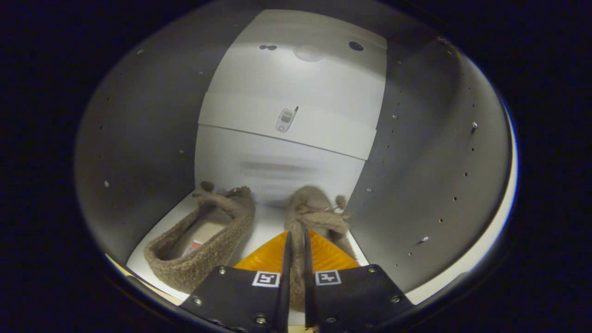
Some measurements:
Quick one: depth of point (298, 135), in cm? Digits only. 26.5
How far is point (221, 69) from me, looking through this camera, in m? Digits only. 0.199
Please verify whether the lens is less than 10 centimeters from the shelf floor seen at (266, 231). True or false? False
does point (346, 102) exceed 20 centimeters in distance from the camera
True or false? True
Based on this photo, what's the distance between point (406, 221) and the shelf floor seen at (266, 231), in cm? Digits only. 21.2
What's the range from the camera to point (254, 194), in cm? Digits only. 29.6
